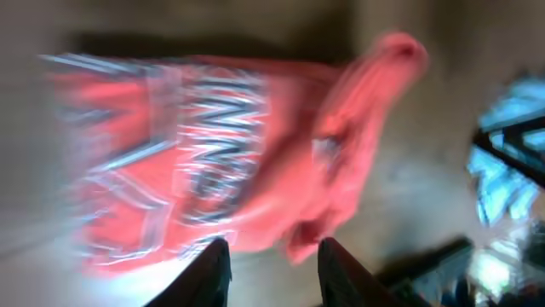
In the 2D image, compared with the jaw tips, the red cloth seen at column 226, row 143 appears higher.
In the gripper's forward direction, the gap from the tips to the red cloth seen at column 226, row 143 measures 3.8 inches.
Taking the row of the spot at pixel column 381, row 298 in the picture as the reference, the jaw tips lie above it.
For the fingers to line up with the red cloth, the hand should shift 1.2 inches to the left.
